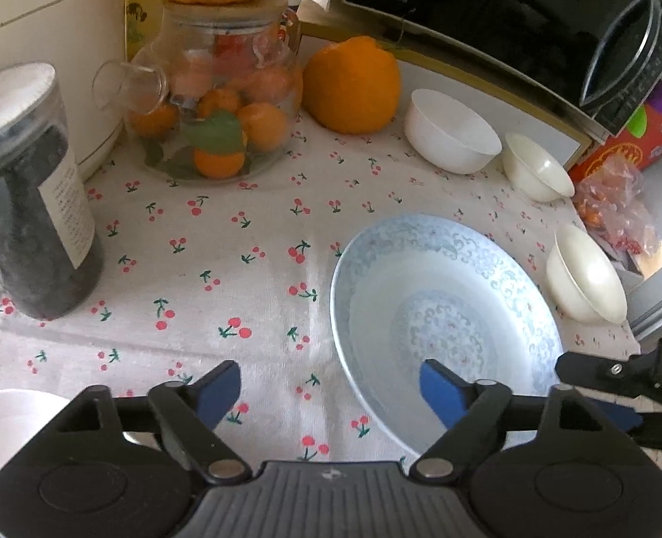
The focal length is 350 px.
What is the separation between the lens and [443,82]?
0.383m

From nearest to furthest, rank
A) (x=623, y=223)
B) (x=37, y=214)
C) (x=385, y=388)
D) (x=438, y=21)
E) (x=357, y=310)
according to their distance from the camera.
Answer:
(x=37, y=214)
(x=385, y=388)
(x=357, y=310)
(x=438, y=21)
(x=623, y=223)

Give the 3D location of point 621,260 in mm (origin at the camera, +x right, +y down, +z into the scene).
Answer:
(645, -25, 584)

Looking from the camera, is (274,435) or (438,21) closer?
(274,435)

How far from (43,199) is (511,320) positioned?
0.983 ft

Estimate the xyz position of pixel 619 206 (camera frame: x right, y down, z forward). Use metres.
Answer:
(0.607, -0.138, 0.550)

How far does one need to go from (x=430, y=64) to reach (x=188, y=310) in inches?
15.08

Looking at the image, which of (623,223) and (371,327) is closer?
(371,327)

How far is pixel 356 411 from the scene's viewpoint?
181 millimetres

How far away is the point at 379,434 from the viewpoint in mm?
177

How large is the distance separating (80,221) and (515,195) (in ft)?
1.425

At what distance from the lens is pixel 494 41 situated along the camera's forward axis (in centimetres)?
29.6

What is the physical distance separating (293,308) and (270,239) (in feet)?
0.169

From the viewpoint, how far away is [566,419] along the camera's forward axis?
7.6cm

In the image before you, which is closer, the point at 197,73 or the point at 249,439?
the point at 249,439

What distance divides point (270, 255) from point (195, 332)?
2.71 inches

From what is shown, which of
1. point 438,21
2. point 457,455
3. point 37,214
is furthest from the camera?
point 438,21

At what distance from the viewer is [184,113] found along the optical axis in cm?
20.4

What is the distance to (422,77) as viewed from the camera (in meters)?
0.377

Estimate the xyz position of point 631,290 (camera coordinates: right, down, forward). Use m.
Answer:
(0.763, 0.045, 0.648)

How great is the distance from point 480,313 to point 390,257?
0.261 ft

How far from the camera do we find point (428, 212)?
0.984 ft

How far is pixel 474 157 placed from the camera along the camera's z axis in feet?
1.033
